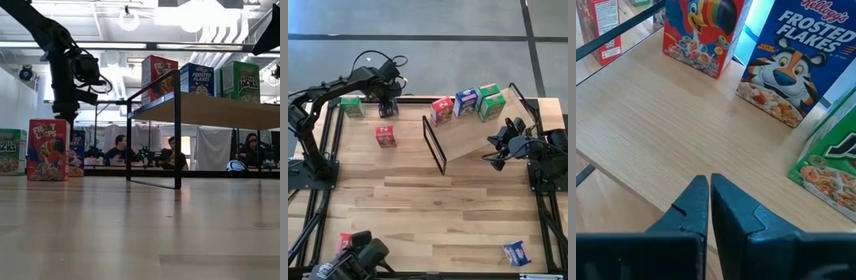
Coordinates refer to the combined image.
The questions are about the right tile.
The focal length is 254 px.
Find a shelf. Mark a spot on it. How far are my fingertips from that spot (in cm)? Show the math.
Where the fingertips would meet: at (710, 183), depth ≈ 10.9 cm
Shelf: at (659, 133), depth ≈ 22.8 cm
Forward = object depth − fingertip depth = 22.8 − 10.9 = 11.9 cm
Right of the fingertips ≈ -3.5 cm
Down from the fingertips ≈ -2.5 cm
Total distance = √(forward² + right² + down²) = √(11.9² + (-3.5)² + (-2.5)²) = 12.7 cm
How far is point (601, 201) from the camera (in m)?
0.334
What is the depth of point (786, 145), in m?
0.243
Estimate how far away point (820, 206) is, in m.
0.212
